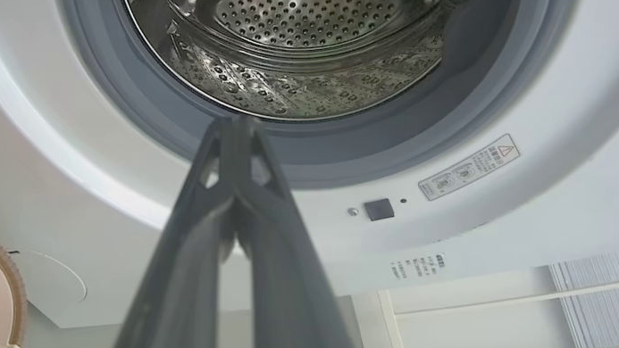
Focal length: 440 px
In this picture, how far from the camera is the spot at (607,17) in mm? 298mm.
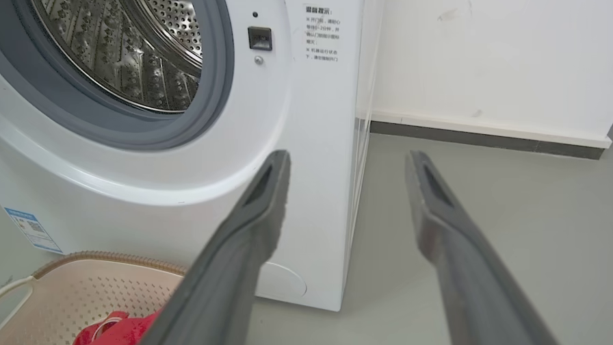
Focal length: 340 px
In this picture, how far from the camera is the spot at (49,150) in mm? 524mm.
